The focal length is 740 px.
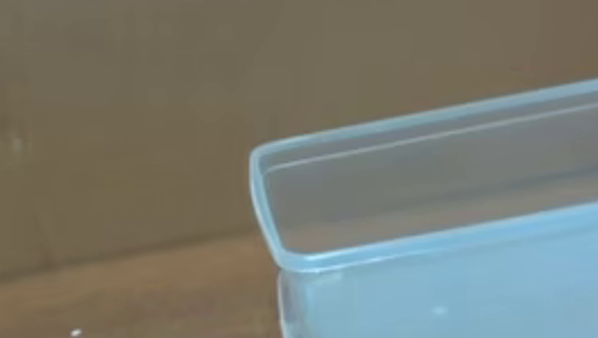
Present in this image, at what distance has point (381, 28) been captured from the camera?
595 millimetres

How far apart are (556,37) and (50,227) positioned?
0.444 meters

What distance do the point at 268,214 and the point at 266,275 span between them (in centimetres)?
17.8

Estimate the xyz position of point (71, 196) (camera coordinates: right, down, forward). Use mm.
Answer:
(-193, 23, 611)

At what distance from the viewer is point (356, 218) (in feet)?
1.709

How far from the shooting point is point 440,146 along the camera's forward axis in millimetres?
511

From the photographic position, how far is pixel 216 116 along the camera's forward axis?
0.603 meters

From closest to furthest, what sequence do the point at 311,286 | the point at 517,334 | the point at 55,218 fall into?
the point at 311,286
the point at 517,334
the point at 55,218

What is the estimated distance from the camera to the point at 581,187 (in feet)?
1.767

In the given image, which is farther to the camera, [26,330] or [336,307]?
[26,330]

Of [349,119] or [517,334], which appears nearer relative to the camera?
[517,334]

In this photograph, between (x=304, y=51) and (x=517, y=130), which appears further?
(x=304, y=51)

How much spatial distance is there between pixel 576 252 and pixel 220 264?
0.997 ft

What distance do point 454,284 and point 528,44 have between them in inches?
12.76

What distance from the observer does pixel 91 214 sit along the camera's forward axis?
0.619 meters

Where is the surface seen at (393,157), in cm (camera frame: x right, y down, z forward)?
(6.2, -0.6, 50.8)

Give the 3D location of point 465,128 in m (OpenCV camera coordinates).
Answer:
(0.110, -0.026, 0.509)

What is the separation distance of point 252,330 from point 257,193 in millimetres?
116

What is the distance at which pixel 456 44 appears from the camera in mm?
608

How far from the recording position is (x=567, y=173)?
0.533m

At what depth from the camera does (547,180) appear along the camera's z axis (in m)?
0.532

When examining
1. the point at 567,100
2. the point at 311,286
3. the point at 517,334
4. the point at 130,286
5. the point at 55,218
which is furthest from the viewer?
the point at 55,218

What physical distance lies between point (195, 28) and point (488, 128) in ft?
0.758
